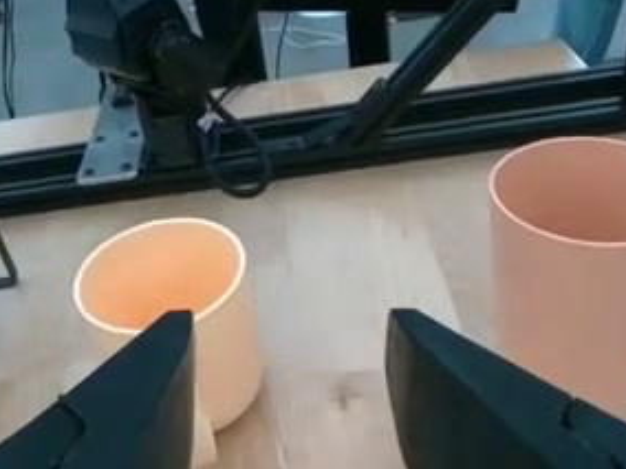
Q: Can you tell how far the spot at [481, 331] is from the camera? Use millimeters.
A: Approximately 418 mm.
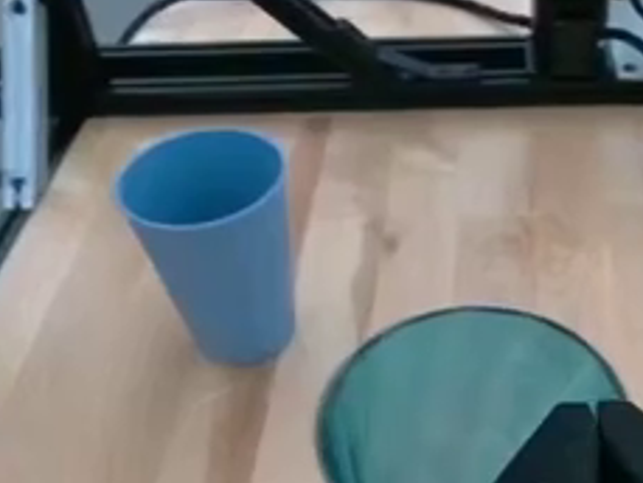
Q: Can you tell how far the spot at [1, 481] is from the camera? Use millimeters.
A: Approximately 468 mm.
